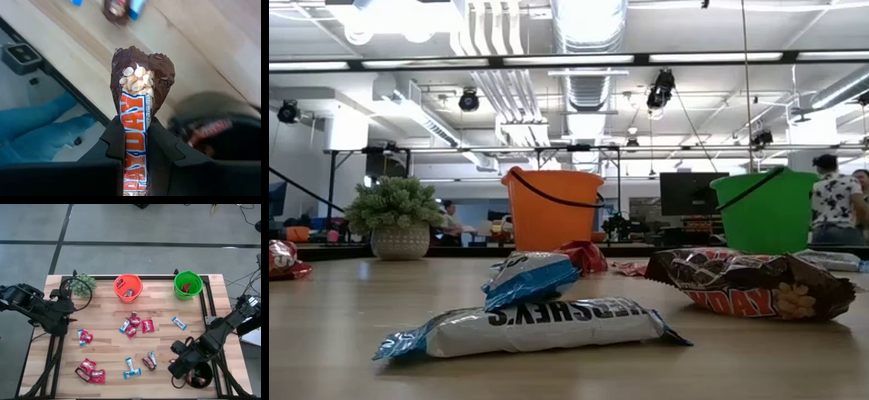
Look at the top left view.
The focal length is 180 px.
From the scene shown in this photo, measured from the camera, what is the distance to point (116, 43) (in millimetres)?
268

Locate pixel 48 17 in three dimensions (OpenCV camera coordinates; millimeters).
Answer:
(-137, -134, 286)

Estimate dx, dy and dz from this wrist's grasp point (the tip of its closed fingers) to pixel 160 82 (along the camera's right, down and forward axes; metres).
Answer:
(0.011, -0.027, -0.010)

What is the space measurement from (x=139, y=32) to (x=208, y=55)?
0.321ft

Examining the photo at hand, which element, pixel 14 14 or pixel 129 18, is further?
pixel 14 14

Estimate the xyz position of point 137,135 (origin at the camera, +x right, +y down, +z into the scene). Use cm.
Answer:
(0.3, 1.9, 8.9)

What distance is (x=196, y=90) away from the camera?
25.8 cm

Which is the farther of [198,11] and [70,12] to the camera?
[70,12]

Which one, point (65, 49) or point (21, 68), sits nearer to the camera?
point (21, 68)

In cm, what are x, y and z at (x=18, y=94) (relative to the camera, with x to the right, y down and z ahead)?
(-103.6, -3.3, 157.9)

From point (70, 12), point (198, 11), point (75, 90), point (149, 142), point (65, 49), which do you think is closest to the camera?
point (149, 142)

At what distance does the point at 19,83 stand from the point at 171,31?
1.659m

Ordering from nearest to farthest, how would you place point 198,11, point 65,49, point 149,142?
point 149,142, point 198,11, point 65,49

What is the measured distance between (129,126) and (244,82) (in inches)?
8.32

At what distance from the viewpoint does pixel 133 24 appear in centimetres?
25.1

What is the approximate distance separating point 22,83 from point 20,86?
5.0 centimetres

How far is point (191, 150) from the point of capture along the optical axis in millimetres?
67

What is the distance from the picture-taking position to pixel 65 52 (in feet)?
0.987

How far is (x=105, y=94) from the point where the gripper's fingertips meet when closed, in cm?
20.4

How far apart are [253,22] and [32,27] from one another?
33.2 cm

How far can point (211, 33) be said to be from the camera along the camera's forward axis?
0.226 m

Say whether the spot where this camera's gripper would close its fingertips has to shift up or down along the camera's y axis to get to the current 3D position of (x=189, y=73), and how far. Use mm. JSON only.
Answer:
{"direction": "up", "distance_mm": 52}

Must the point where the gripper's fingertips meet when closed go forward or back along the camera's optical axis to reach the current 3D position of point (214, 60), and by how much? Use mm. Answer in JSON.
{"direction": "forward", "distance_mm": 127}

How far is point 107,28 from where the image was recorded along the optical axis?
0.866 ft

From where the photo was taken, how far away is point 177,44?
0.244 meters

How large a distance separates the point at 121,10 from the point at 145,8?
35mm

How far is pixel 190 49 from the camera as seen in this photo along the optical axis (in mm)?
241
